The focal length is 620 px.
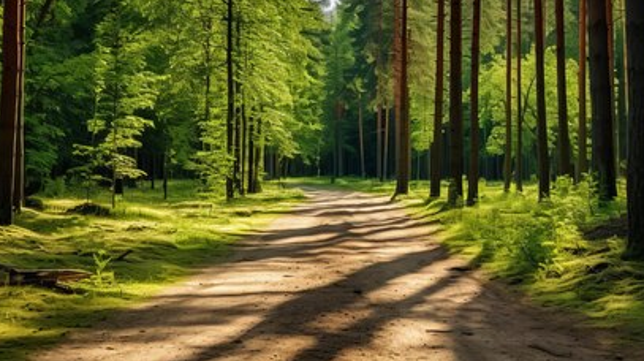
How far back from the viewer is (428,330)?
21.6ft

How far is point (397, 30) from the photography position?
32683 millimetres

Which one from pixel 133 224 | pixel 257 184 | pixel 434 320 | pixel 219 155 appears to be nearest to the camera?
pixel 434 320

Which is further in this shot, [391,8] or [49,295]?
[391,8]

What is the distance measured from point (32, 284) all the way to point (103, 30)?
1372 cm

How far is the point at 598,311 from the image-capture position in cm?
752

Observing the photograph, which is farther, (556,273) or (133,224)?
(133,224)

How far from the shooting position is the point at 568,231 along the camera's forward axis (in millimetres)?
11087

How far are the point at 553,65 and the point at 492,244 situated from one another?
3100cm

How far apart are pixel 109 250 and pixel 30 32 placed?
1145cm

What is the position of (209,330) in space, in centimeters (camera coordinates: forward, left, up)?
(642, 114, -152)

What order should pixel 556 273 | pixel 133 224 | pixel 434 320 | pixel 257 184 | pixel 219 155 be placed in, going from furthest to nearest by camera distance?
pixel 257 184, pixel 219 155, pixel 133 224, pixel 556 273, pixel 434 320

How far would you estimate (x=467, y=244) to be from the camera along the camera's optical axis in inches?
547

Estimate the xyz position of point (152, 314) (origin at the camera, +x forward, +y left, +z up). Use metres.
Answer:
(7.38, 1.97, -1.55)

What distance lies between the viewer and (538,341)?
627 cm

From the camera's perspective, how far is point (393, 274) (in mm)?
10260

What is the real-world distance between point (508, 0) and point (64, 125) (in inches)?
877

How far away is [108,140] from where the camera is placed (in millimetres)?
19801

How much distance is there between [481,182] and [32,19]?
97.7 ft

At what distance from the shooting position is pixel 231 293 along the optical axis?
859 cm

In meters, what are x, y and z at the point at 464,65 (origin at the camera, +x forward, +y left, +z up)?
(48.74, -11.45, 9.22)

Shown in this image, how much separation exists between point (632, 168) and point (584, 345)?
13.9 ft

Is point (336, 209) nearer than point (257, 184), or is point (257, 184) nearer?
point (336, 209)
